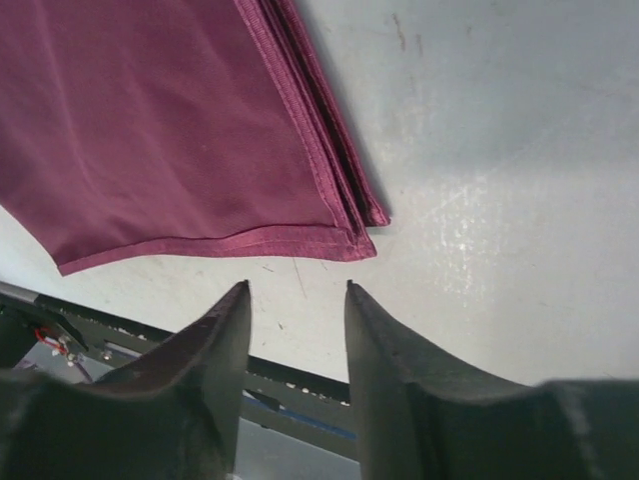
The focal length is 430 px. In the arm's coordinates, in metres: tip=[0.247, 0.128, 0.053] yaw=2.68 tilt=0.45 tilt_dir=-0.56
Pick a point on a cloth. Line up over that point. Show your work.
Cloth: at (135, 117)
Where the gripper would land: (336, 222)
Error right in the picture ≈ -0.095 m
Error up in the picture ≈ 0.020 m
Picture right, in the arm's axes = (cos(yaw), sin(yaw)) = (cos(2.68), sin(2.68)) = (-0.895, 0.445)
Picture up, in the arm's axes = (-sin(yaw), cos(yaw)) = (-0.445, -0.895)
Move = error right × picture right + error up × picture up = -0.095 × (-0.895, 0.445) + 0.020 × (-0.445, -0.895) = (0.076, -0.060) m
Target = tip + move = (0.247, 0.128) + (0.076, -0.060) = (0.323, 0.068) m
Distance to move = √(0.076² + (-0.060)²) = 0.097 m
Lined up to begin with (within 0.02 m)? 0.097 ≥ 0.02, so no
